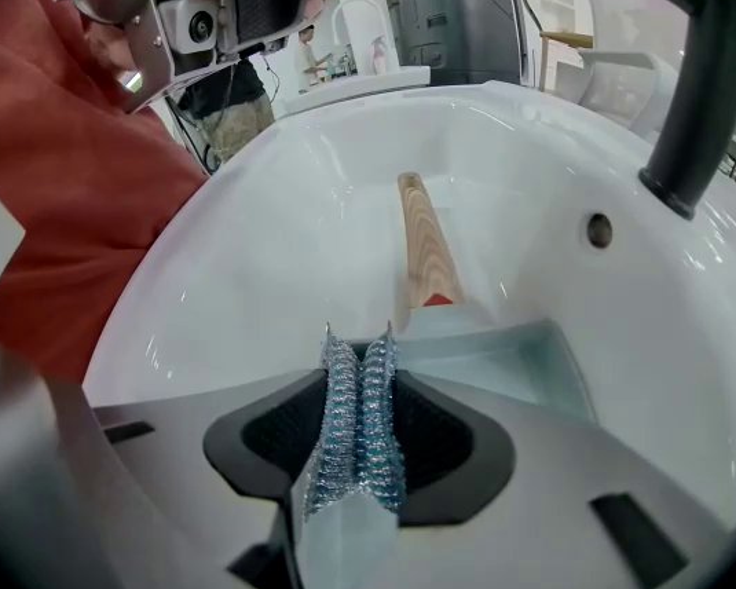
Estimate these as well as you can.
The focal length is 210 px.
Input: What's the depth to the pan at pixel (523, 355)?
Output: ~13.8 cm
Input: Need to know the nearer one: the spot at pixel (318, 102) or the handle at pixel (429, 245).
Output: the handle at pixel (429, 245)
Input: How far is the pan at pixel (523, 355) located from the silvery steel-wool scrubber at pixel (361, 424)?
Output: ~13.3 cm
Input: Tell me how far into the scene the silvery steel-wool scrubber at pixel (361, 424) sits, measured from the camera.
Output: ~8.6 cm
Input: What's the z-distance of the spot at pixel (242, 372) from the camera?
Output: ~11.4 cm
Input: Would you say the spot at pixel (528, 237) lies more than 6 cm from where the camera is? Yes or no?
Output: yes
